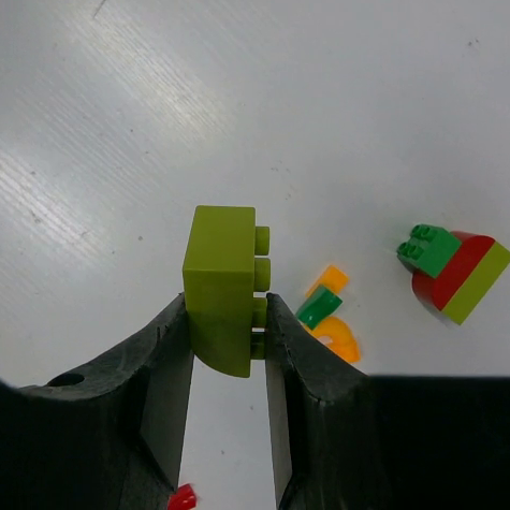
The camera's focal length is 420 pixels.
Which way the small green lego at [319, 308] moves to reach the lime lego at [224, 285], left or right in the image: left.
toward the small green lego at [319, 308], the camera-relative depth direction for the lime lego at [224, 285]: farther
